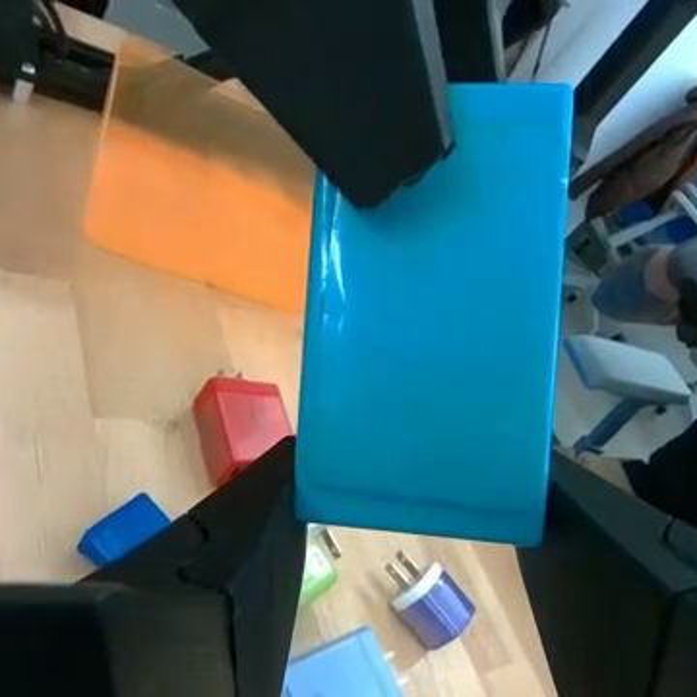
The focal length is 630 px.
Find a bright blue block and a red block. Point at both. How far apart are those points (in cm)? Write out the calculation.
Bright blue block: at (438, 268), depth: about 8.4 cm
Red block: at (239, 407), depth: about 34.6 cm
Offset in the image plane: about 8.2 cm
Depth offset = 34.6 - 8.4 = 26.2 cm
Distance = sqrt(offset in the image plane^2 + depth offset^2) = sqrt(8.2^2 + 26.2^2) = 27.5 cm
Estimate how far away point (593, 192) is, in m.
3.036
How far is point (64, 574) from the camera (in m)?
0.265
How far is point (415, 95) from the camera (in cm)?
7.2
